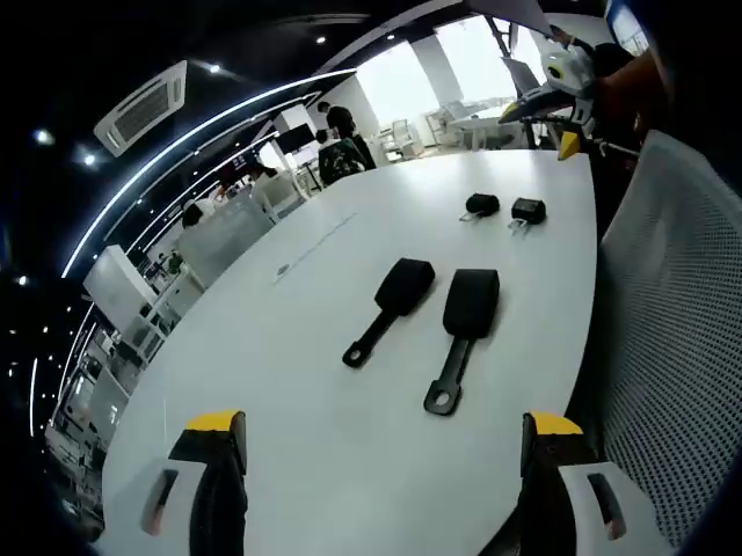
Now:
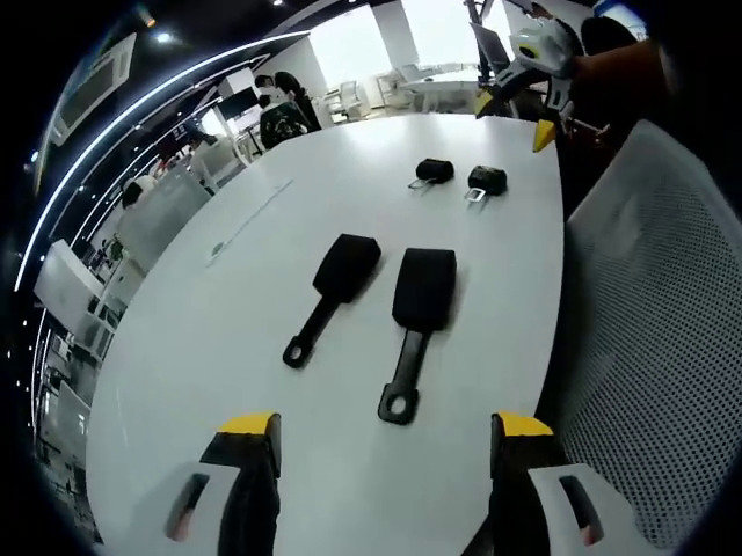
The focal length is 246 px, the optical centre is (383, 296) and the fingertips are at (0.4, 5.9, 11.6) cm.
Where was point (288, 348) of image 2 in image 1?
[348, 351]
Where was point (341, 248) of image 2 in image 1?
[400, 270]
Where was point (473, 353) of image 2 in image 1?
[512, 357]
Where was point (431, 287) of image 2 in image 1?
[477, 301]
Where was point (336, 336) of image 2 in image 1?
[394, 342]
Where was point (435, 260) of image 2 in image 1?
[480, 278]
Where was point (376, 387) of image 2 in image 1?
[424, 384]
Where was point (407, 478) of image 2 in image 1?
[445, 466]
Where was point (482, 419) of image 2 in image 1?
[518, 415]
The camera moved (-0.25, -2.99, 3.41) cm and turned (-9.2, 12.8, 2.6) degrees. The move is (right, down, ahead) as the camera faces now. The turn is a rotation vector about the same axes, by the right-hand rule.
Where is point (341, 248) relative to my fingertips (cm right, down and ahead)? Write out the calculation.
In image 1: (400, 270)
Lens distortion: small
Corrected for the turn = (400, 270) rotated by (9.2, -12.8, -2.6) degrees = (342, 229)
Disparity in y = 229 - 248 = -19 px
Pixels from centre = 229 - 296 = -67 px
Depth = (focal length * move down - pixels from centre * move ahead) / disparity = (246 * (-2.99) - (-67) * 3.41) / (-19) = (-735.54 - (-228.47)) / (-19) = -507.07 / (-19) = 26.7 cm
Right of the camera = (x - centre x) * depth / focal length = (341 - 383) * 26.7 / 246 = -4.6 cm
Down from the camera = (y - centre y) * depth / focal length = (248 - 296) * 26.7 / 246 = -5.2 cm
From the fingertips = (right, down, depth) - fingertips = (-4.6, -5.2, 26.7) - (0.4, 5.9, 11.6) = (-5.0, -11.1, 15.1) cm
Between the fingers? no
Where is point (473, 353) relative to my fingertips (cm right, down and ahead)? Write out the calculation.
In image 1: (512, 357)
Lens distortion: large, but it has little effect on this depth
Corrected for the turn = (512, 357) rotated by (9.2, -12.8, -2.6) degrees = (448, 309)
Disparity in y = 309 - 353 = -44 px
Pixels from centre = 309 - 296 = 13 px
Depth = (focal length * move down - pixels from centre * move ahead) / disparity = (246 * (-2.99) - 13 * 3.41) / (-44) = (-735.54 - 44.33) / (-44) = -779.87 / (-44) = 17.7 cm
Right of the camera ≈ 7.0 cm
Down from the camera ≈ 4.5 cm
From the fingertips = (right, down, depth) - fingertips = (7.0, 4.5, 17.7) - (0.4, 5.9, 11.6) = (6.6, -1.4, 6.1) cm
Between the fingers? no
